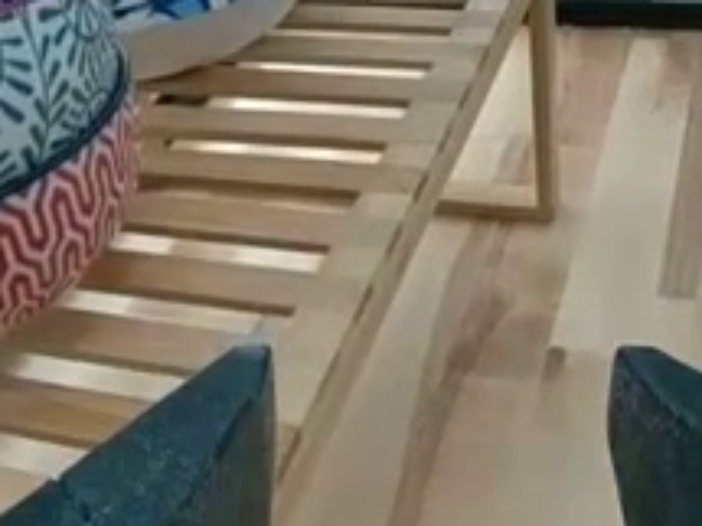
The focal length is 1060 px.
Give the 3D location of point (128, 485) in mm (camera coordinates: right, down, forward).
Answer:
(-16, 15, 75)

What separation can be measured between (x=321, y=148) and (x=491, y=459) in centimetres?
17.4

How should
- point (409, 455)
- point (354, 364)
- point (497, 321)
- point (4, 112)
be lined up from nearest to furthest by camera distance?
1. point (4, 112)
2. point (354, 364)
3. point (409, 455)
4. point (497, 321)

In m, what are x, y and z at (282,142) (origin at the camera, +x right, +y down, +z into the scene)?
(-0.023, -0.041, 0.354)

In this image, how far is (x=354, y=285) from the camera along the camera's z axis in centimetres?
28.8

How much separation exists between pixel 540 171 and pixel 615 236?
2.07 inches

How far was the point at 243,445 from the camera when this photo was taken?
0.088 metres

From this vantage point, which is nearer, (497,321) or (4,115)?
(4,115)

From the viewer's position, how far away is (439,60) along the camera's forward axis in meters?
0.385

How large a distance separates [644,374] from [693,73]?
0.629 metres

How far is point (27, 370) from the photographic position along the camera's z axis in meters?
0.286

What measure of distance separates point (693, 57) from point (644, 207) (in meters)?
0.176

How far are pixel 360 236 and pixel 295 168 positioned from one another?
0.147ft

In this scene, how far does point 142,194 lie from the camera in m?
0.341

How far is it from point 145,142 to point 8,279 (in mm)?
119

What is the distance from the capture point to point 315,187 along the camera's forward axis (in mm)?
328

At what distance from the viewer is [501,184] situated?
0.601m

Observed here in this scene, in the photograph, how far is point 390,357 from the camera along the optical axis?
0.514 meters

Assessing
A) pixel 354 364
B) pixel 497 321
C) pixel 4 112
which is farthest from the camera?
pixel 497 321

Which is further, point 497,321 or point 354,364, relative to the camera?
point 497,321

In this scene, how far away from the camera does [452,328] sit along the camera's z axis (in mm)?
522

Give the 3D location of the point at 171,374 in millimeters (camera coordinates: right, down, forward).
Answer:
(-46, 28, 273)

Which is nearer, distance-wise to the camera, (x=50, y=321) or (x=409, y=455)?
(x=50, y=321)
